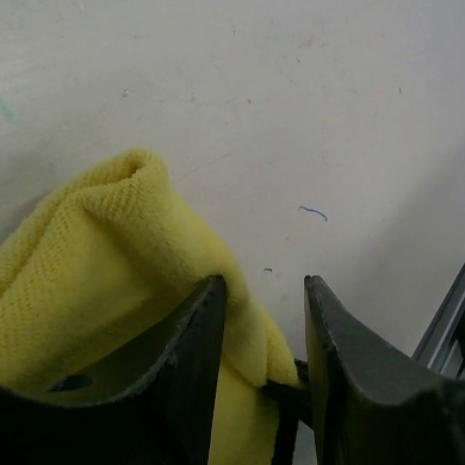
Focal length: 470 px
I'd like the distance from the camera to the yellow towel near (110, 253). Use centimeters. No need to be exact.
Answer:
13 cm
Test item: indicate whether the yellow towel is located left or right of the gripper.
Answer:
Left
